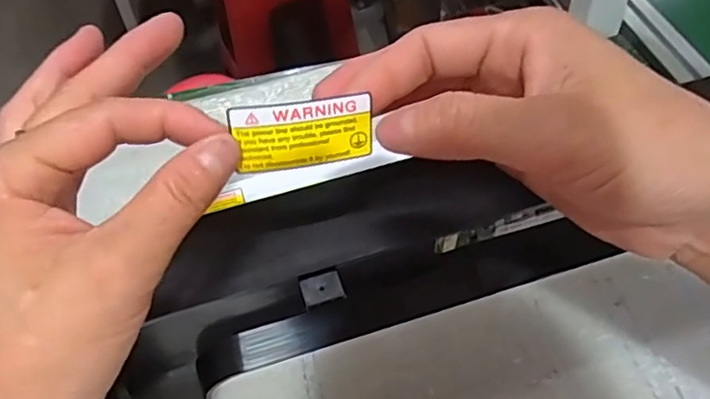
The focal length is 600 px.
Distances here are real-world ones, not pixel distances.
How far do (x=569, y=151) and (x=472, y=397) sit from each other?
0.243 metres

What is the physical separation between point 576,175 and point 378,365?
250 millimetres

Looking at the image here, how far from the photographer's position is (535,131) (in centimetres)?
17.1

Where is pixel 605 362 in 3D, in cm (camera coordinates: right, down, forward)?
(15.9, 10.3, 38.1)

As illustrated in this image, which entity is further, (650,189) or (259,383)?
(259,383)

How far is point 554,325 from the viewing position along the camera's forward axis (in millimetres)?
400

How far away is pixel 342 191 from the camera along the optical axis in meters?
0.250

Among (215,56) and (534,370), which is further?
(215,56)

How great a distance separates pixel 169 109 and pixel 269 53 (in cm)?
132.6

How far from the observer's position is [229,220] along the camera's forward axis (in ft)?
0.787

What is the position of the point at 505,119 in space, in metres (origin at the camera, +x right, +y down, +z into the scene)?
(0.043, -0.023, 0.173)

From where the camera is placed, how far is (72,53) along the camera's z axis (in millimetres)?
232

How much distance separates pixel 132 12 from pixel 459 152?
2002 mm

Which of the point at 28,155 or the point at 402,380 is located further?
the point at 402,380

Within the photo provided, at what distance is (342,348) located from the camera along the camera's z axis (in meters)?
0.401

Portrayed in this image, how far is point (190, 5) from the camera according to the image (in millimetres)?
2193

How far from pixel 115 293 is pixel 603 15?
56.2cm

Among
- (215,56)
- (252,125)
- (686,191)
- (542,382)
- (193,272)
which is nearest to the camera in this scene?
(686,191)

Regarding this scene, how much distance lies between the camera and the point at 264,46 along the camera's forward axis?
57.86 inches

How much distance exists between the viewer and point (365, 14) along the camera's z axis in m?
2.080

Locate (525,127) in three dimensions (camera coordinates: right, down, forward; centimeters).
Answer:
(4.9, -2.1, 17.1)

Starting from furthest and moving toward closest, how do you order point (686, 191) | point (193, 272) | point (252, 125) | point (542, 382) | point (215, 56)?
point (215, 56) → point (542, 382) → point (193, 272) → point (252, 125) → point (686, 191)

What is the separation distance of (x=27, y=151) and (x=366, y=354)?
269 millimetres
